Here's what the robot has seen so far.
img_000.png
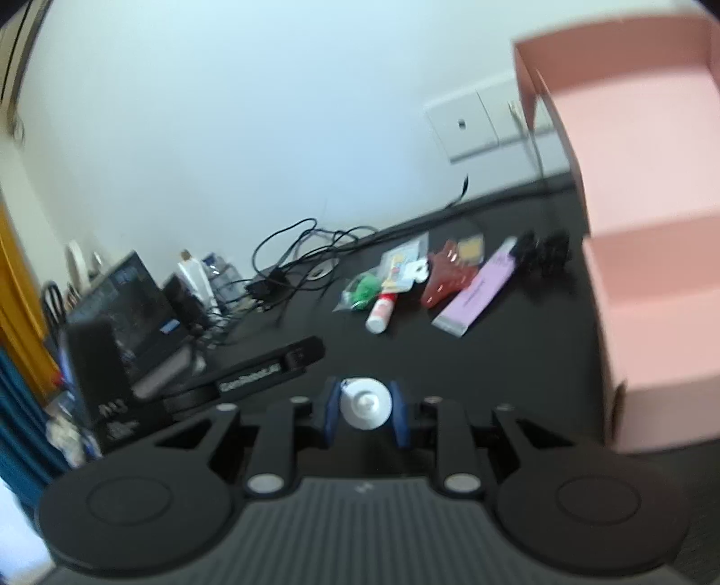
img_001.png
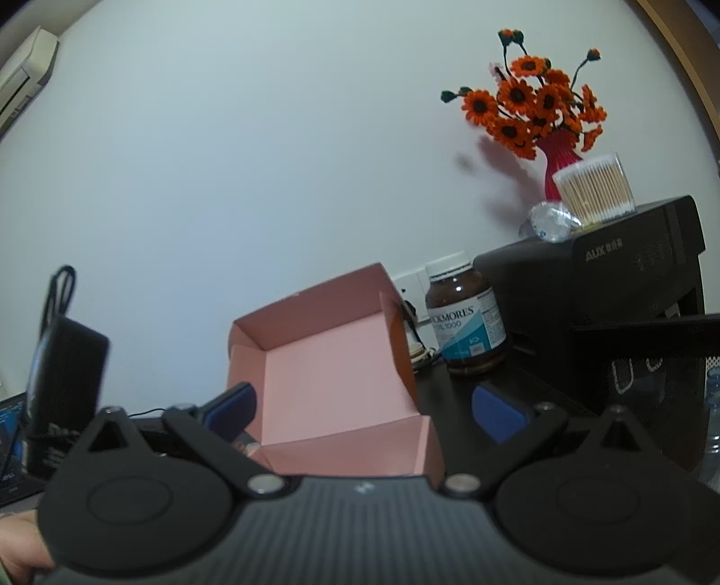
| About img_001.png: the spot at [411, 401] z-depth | 26.7 centimeters |
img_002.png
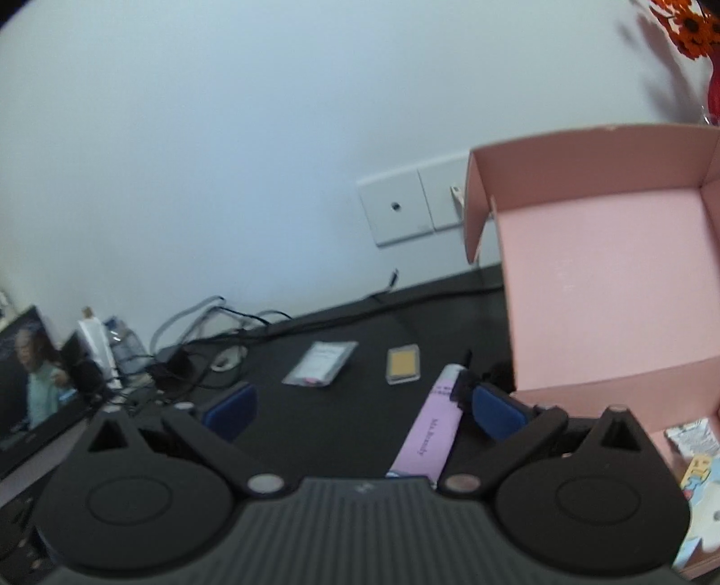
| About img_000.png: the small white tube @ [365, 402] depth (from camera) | 12.8 centimeters |
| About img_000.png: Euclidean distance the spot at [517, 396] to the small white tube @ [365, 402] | 10.8 centimeters |
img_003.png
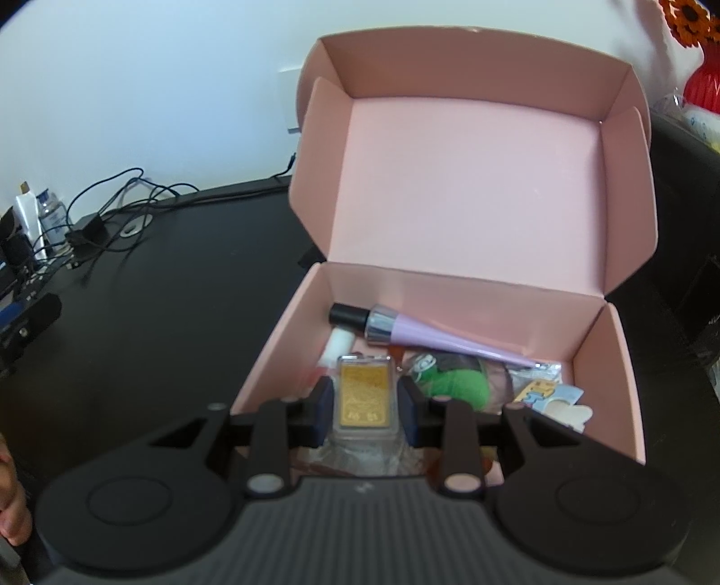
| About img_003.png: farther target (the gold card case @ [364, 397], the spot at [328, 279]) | the spot at [328, 279] |
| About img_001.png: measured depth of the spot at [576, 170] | 32.1 centimeters |
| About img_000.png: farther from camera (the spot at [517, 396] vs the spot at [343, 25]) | the spot at [343, 25] |
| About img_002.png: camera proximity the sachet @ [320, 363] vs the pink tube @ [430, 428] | the pink tube |
